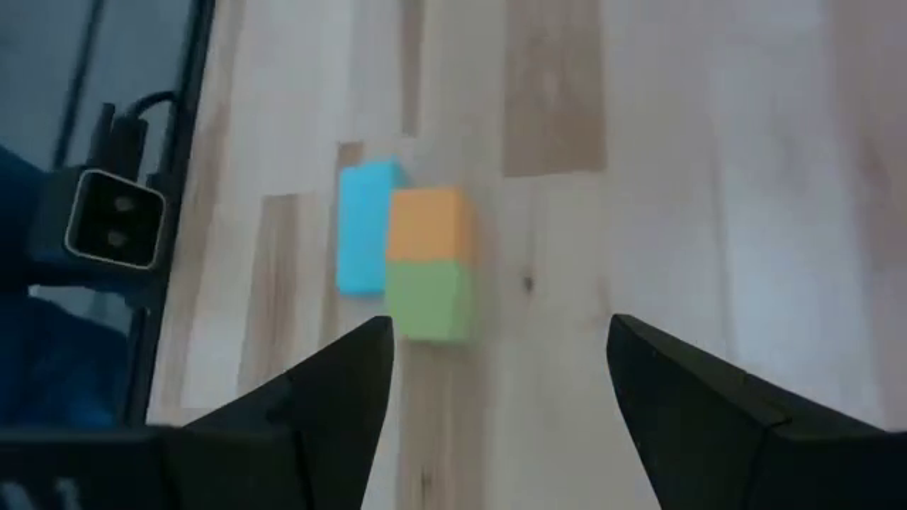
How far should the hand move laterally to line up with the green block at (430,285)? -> left: 23 mm
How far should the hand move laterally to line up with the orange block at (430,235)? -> left: 23 mm
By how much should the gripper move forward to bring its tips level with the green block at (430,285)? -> 67 mm
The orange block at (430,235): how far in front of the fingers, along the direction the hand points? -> 79 mm
